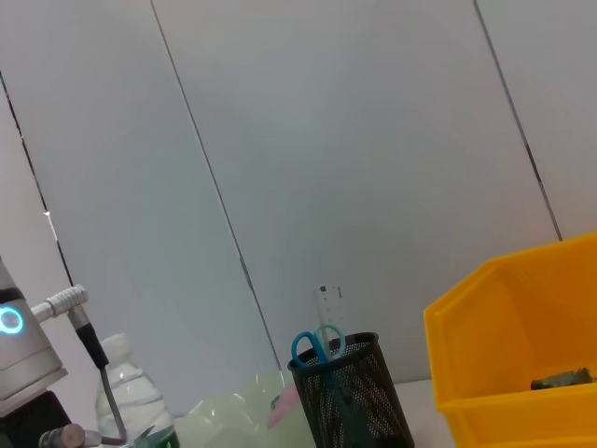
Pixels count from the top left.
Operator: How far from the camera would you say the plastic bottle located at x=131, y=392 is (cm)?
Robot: Approximately 48.8 centimetres
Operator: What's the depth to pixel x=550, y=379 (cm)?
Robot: Approximately 45.9 centimetres
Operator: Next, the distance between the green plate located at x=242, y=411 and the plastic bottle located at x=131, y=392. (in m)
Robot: Approximately 0.233 metres
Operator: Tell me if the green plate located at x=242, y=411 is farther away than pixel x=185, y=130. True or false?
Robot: False
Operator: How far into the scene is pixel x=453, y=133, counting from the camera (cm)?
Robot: Approximately 60.2 centimetres
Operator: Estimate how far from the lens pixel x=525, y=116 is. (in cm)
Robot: Approximately 56.3 centimetres
